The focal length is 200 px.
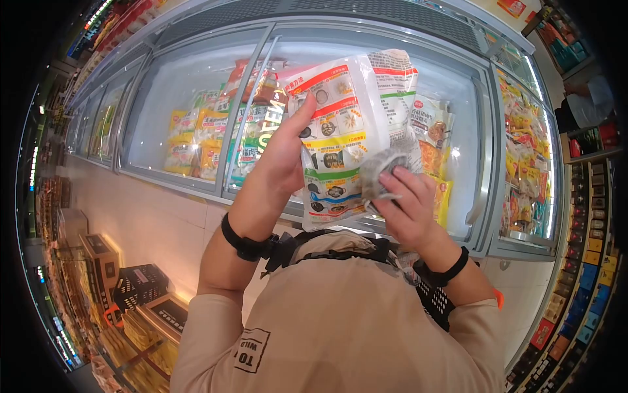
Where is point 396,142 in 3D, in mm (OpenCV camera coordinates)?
(90, -72, 223)

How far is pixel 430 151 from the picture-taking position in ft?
2.52

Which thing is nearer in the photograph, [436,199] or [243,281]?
[243,281]

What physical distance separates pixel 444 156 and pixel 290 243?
0.79 m

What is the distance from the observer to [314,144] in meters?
0.23

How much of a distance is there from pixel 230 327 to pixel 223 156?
1.559 ft

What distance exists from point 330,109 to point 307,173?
8.5 centimetres

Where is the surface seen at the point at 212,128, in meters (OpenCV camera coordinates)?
(-0.517, -0.351, 0.809)

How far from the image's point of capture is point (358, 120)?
0.20 metres

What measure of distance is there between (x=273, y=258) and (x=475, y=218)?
562 mm

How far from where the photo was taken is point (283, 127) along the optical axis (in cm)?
22.4

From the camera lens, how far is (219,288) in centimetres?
26.7

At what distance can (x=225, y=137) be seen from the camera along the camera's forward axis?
0.53 m

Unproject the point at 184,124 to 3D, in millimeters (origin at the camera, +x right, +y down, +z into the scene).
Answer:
(-683, -384, 774)

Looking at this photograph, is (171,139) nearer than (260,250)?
No

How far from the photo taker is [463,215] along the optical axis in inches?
21.83

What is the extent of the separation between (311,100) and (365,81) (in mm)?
67

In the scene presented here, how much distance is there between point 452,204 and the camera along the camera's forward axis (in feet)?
2.15

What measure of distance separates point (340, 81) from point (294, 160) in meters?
0.11

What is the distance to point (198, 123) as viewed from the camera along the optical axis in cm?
79.2

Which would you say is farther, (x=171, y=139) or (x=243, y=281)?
(x=171, y=139)
